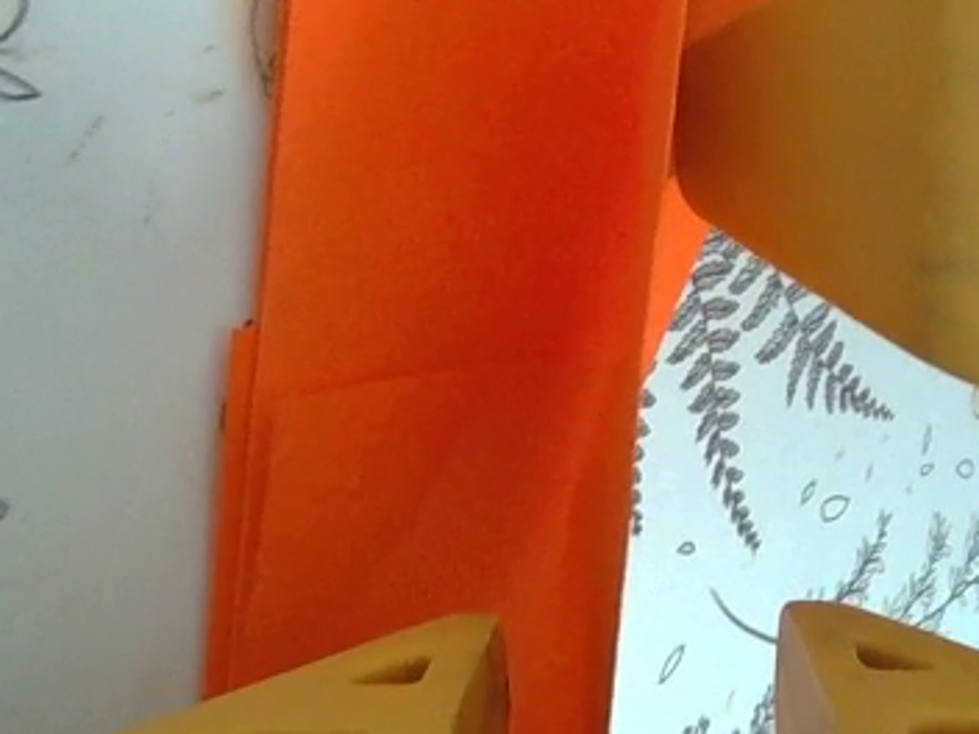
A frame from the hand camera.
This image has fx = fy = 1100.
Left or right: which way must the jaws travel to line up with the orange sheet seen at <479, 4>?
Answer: Left, I think.
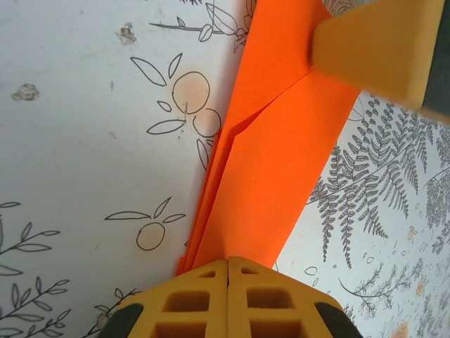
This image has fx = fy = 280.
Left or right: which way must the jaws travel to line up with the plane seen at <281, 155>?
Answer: Right, I think.
